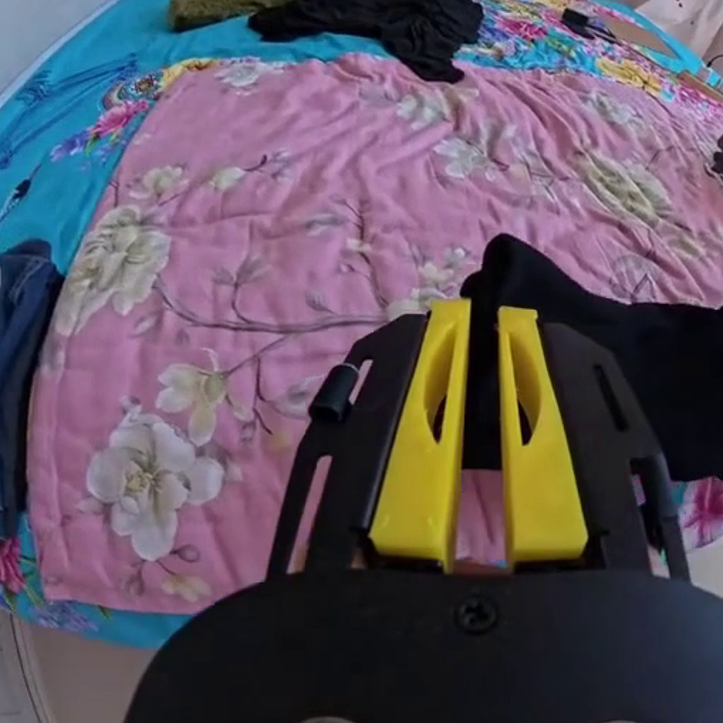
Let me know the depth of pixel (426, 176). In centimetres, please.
roughly 57.3 centimetres
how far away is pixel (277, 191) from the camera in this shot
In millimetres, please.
roughly 559 millimetres
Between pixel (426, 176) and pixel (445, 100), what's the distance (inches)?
roughly 9.9 inches
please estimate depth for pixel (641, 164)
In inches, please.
roughly 23.6 inches
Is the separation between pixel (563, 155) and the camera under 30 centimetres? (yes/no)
no
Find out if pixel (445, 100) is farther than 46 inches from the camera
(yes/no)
no
